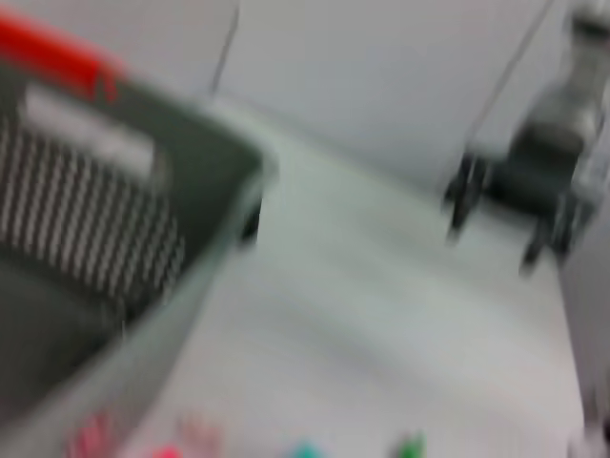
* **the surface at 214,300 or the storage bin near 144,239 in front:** storage bin near 144,239
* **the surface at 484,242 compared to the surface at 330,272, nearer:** surface at 330,272
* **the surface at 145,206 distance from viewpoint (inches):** 15.3
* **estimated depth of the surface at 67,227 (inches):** 16.3
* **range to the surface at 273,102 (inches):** 36.9
